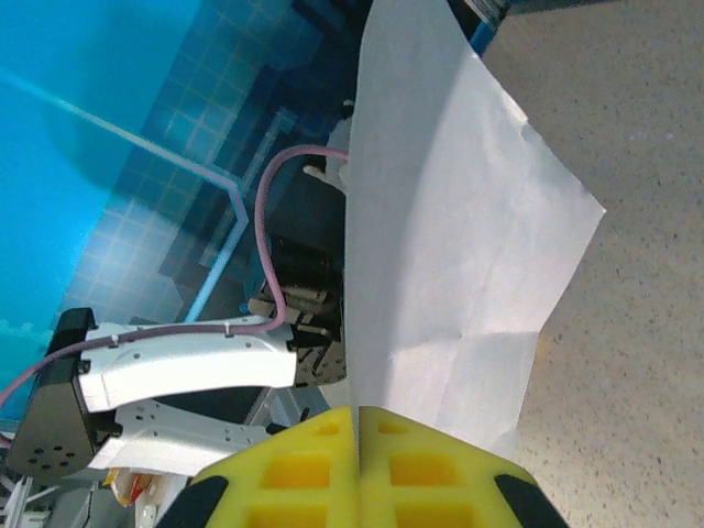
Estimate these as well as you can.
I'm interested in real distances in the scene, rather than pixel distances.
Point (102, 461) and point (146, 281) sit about 36.7cm from each other.
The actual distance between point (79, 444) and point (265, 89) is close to 53.9cm.
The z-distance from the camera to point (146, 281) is 70.6cm.
